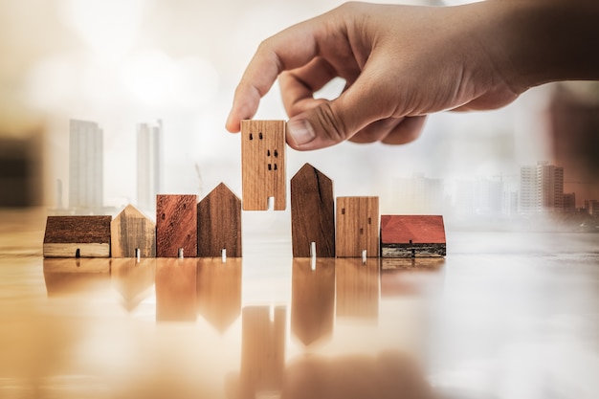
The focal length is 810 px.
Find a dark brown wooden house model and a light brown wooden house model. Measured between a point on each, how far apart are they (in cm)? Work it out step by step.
Dark brown wooden house model: at (312, 213), depth ≈ 48.8 cm
Light brown wooden house model: at (263, 165), depth ≈ 44.9 cm
Offset in the image plane ≈ 3.9 cm
Depth offset = 48.8 - 44.9 = 3.9 cm
Total distance = sqrt(offset in the image plane^2 + depth offset^2) = sqrt(3.9^2 + 3.9^2) = 5.5 cm
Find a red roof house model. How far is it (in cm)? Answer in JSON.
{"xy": [412, 235], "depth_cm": 50.9}
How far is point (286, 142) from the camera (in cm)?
44.8
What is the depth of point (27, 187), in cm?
69.4
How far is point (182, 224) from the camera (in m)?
0.49
